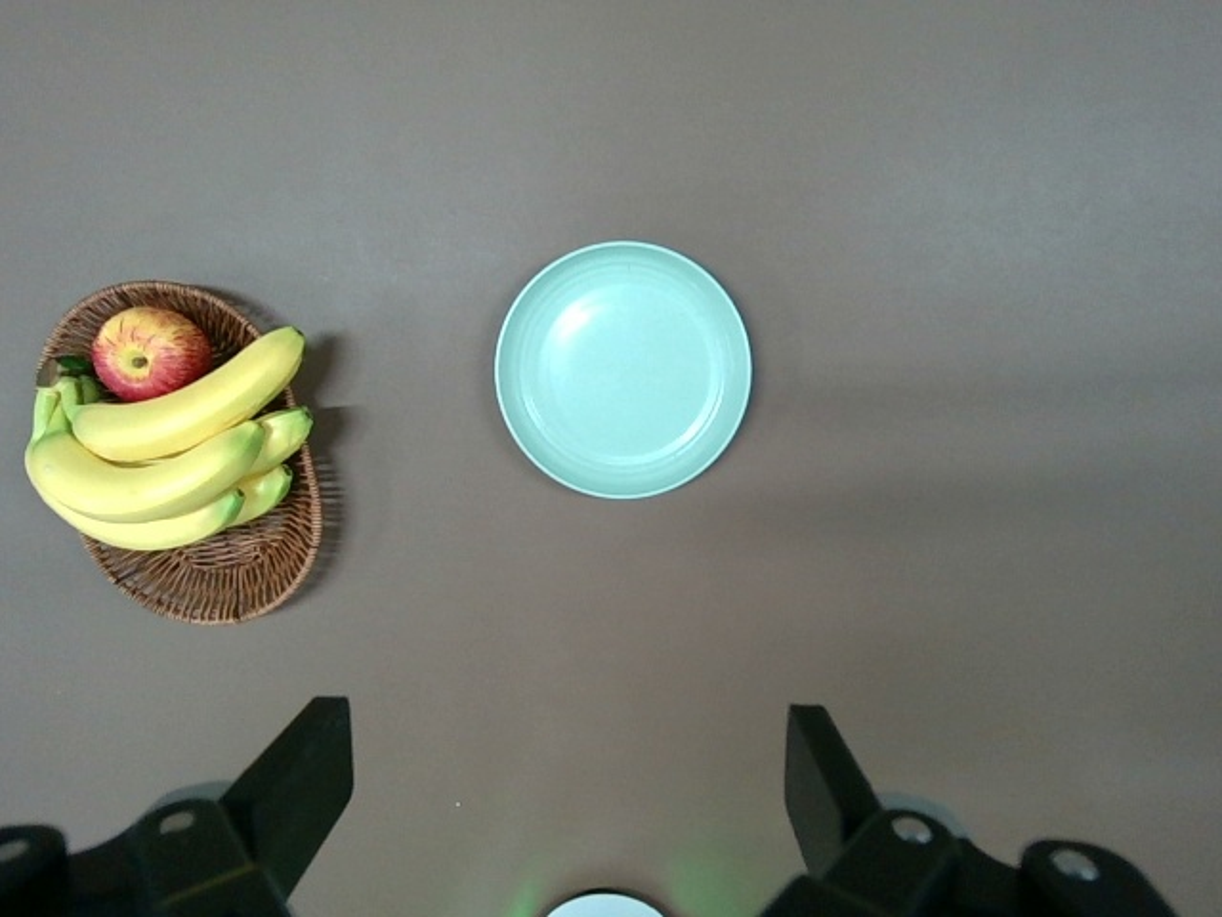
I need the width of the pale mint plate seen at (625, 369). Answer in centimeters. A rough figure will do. Side to side, the width of the pale mint plate seen at (625, 369) is about 20 cm.
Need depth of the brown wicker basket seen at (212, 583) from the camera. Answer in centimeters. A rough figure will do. The brown wicker basket seen at (212, 583) has a depth from the camera of 63 cm.
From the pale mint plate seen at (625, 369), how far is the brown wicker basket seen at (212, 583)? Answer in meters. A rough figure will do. The direct distance between the pale mint plate seen at (625, 369) and the brown wicker basket seen at (212, 583) works out to 0.39 m.
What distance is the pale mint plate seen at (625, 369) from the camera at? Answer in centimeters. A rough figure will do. The z-distance from the camera to the pale mint plate seen at (625, 369) is 59 cm.
